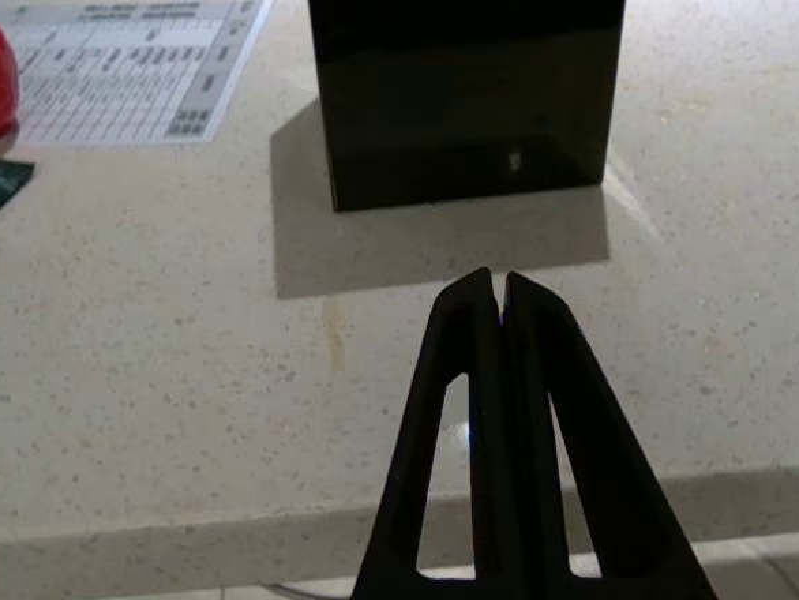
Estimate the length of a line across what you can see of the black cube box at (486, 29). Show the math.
True size ≈ 12.6 cm
Opposite edges: (312, 29), (621, 29)
Apparent size = 621 - 312 = 309 px
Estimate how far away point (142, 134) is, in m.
0.471
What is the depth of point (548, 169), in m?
0.402
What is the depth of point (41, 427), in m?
0.305
